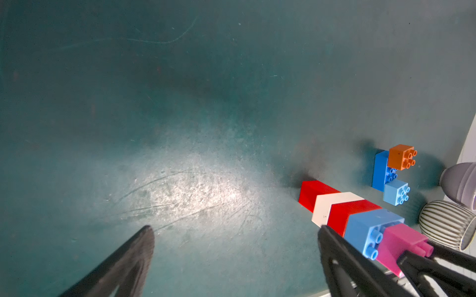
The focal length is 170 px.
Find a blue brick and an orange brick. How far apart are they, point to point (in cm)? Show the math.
Blue brick: at (397, 188), depth: about 27.7 cm
Orange brick: at (402, 153), depth: about 26.1 cm
Difference in the image plane: about 5.6 cm
Depth difference = 27.7 - 26.1 = 1.6 cm
Distance = sqrt(difference in the image plane^2 + depth difference^2) = sqrt(5.6^2 + 1.6^2) = 5.8 cm
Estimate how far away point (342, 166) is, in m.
0.262
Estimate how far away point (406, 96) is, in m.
0.298
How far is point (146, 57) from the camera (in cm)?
13.3
